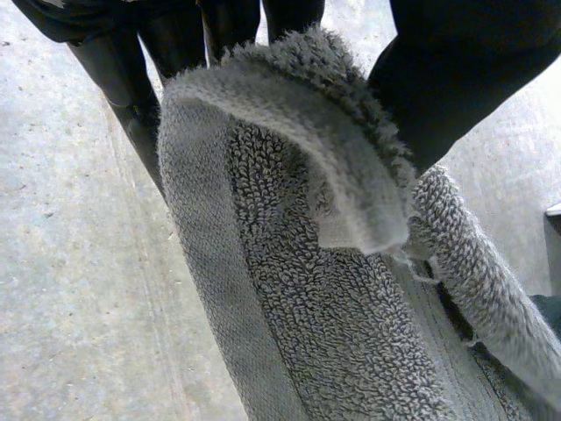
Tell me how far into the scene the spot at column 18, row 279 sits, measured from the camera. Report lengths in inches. approximately 21.4 in
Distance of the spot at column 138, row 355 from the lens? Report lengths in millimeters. approximately 615 mm
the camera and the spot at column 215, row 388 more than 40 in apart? nope
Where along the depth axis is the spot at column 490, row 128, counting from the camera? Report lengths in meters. approximately 1.375 m
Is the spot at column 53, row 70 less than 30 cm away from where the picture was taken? nope
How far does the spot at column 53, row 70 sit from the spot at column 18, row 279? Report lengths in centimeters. approximately 36.9 cm
